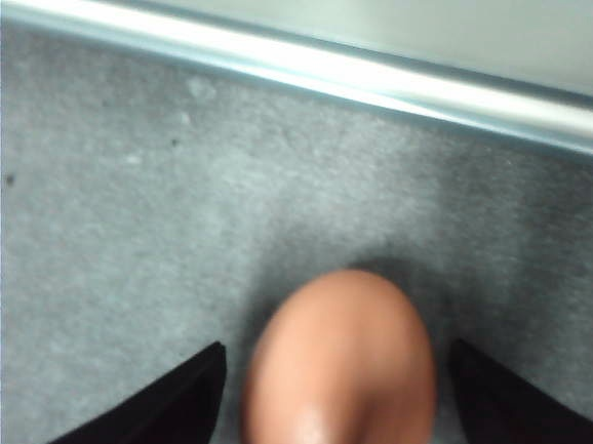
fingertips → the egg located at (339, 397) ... 3.2cm.
